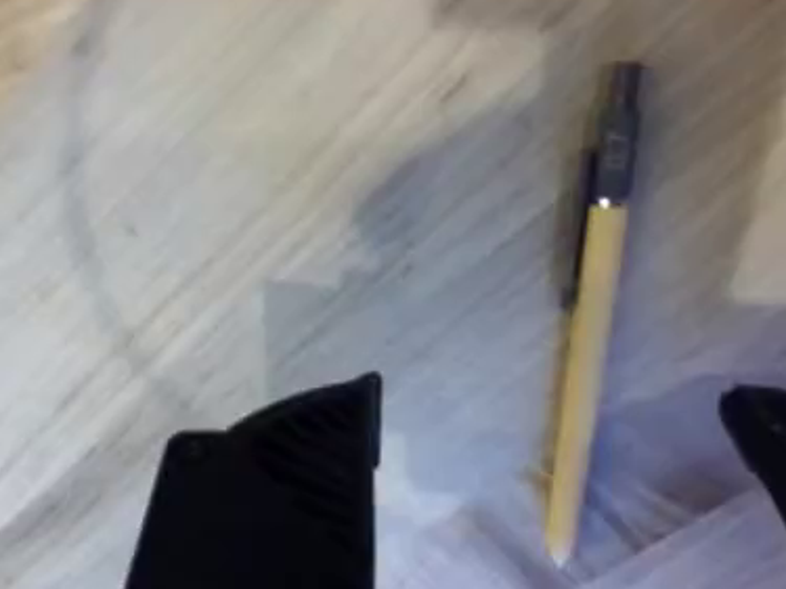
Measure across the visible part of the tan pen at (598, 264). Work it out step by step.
Actual span ≈ 14.5 cm
Edges: (558, 562), (625, 64)
Span in pixels = √((625 − 558)² + (562 − 64)²) = 502 px
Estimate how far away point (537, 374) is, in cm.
22.4
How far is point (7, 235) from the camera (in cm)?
23.3
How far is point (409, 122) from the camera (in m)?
0.20
